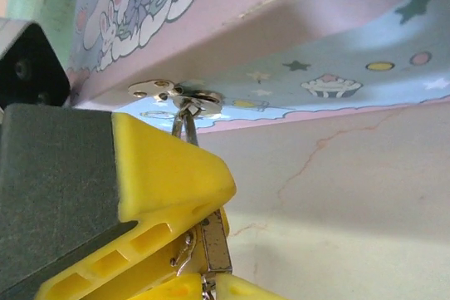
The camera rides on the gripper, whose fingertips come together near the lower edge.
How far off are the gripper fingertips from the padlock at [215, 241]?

Roughly 1.4 cm

